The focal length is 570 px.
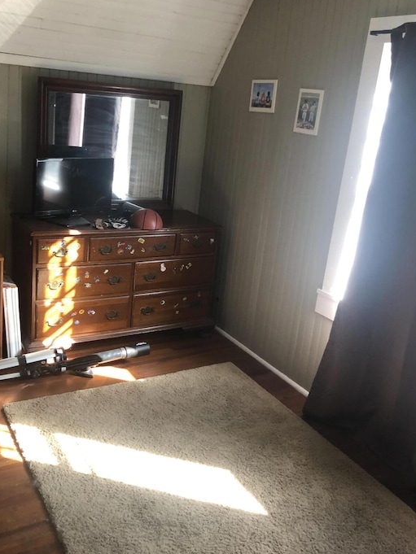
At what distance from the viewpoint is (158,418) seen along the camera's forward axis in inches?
116

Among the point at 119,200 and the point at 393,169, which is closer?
the point at 393,169

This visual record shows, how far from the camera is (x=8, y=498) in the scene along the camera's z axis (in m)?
2.29

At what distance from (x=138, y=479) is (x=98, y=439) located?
0.34m

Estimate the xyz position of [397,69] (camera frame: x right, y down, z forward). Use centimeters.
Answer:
(84, -92, 257)

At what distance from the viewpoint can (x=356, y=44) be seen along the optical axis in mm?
2903

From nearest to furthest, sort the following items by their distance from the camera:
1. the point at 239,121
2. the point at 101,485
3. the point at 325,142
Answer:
the point at 101,485 < the point at 325,142 < the point at 239,121

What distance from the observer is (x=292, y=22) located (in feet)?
10.8

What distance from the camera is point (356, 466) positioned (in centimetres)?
277

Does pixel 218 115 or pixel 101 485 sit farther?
pixel 218 115

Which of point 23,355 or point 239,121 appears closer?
point 23,355

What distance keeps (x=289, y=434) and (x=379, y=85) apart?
1.79m

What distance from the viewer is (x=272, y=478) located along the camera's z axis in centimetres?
259

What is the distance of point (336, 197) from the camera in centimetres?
310

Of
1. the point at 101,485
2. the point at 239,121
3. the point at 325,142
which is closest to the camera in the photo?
the point at 101,485

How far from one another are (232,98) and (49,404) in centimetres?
229

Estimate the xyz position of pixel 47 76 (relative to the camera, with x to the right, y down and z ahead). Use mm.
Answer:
(-975, -1223, 3458)

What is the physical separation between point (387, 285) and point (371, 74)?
103cm

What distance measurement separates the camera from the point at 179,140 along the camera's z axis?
402 centimetres

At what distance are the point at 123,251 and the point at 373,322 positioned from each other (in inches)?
60.5

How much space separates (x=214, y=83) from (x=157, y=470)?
2.67m

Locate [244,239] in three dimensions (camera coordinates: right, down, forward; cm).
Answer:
(24, -25, 383)

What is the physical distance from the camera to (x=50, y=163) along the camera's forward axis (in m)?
3.34
